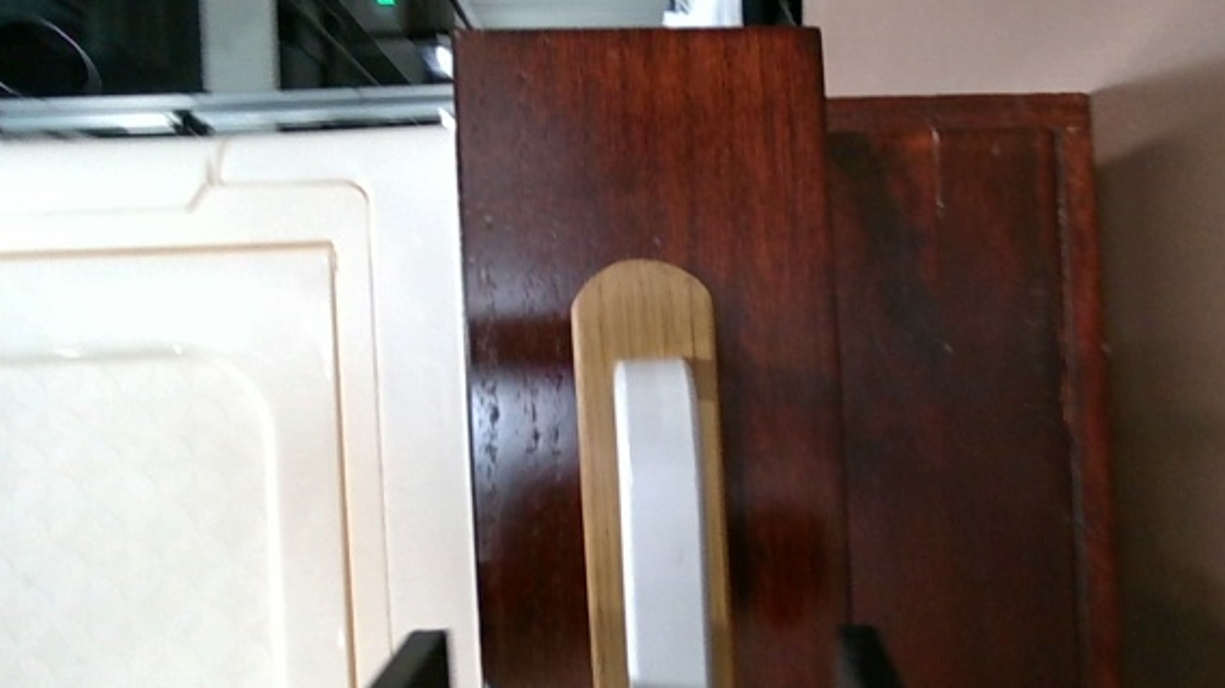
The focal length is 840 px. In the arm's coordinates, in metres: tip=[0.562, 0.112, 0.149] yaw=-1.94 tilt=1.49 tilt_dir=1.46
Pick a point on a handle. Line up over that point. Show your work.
Handle: pixel (665, 553)
Where the gripper would land: (725, 607)
Offset right in the image ≈ 0.005 m (measured in the arm's xy plane; from this camera angle, the point appears left of the landing spot)
Offset up in the image ≈ 0.019 m
Image right, in the arm's axes = (cos(yaw), sin(yaw)) = (cos(-1.94), sin(-1.94)) = (-0.361, -0.933)
Image up, in the arm's axes = (-sin(yaw), cos(yaw)) = (0.933, -0.361)
Move = offset right × image right + offset up × image up = 0.005 × (-0.361, -0.933) + 0.019 × (0.933, -0.361) = (0.016, -0.012) m
New position = tip + move = (0.562, 0.112) + (0.016, -0.012) = (0.578, 0.100) m
Length of the move = √(0.016² + (-0.012)²) = 0.02000 m
Lined up already (within 0.02 m)? 0.02000 ≥ 0.02, so no
